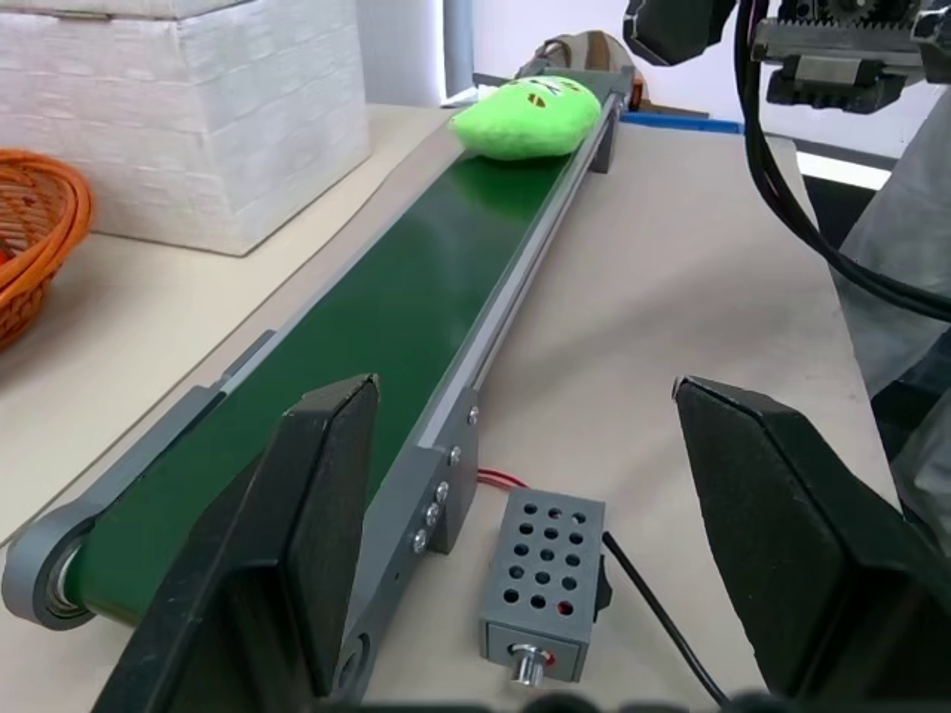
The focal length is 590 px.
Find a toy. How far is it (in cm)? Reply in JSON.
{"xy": [526, 116], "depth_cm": 40.4}
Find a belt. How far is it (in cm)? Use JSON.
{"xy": [342, 326], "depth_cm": 26.9}
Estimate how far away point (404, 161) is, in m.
0.561
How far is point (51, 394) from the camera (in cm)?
32.2
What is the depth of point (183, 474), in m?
0.201
